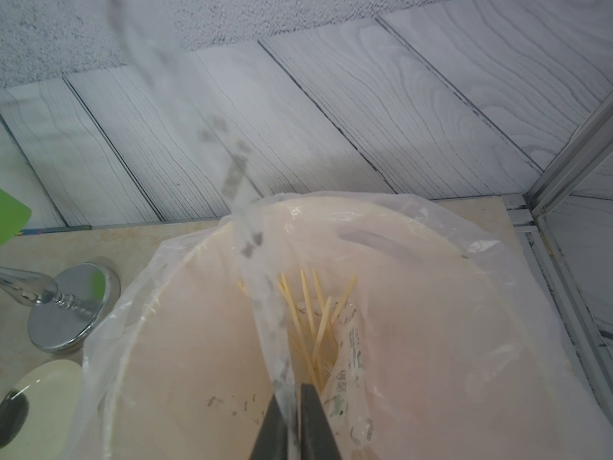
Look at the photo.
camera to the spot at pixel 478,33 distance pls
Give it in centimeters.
25.2
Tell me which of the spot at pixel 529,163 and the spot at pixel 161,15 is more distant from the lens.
spot at pixel 529,163
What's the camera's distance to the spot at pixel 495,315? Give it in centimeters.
11.6
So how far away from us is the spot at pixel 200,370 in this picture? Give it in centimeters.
16.3
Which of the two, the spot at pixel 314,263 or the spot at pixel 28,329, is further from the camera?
spot at pixel 28,329
